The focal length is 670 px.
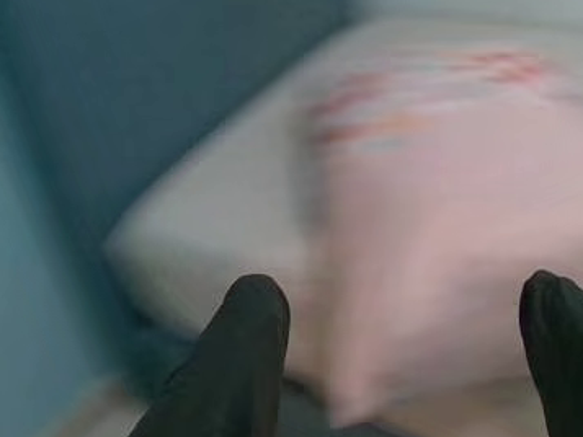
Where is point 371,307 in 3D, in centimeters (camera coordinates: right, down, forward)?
(7.1, 7.9, 58.3)

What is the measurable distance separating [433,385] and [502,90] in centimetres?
39.3

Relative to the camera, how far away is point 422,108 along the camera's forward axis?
772 millimetres

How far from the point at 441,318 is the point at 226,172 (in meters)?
0.506

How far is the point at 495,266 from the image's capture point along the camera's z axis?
1.837 feet

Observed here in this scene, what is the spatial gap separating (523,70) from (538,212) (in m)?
0.355

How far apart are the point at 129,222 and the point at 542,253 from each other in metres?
0.581

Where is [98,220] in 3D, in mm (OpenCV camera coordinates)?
(-261, 4, 925)

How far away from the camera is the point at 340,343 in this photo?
1.936ft

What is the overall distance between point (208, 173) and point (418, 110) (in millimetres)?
357

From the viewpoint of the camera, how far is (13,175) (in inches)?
34.98

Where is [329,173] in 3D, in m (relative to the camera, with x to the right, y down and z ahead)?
(0.044, -0.051, 0.768)

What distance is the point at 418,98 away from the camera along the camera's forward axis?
2.618 ft

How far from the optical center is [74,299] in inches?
39.99

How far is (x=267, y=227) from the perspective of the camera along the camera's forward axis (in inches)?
33.95

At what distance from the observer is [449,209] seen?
0.606 metres

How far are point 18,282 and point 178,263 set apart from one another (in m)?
0.241

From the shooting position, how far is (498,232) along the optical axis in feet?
1.879

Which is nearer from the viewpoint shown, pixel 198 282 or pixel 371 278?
pixel 371 278

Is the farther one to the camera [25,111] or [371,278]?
[25,111]
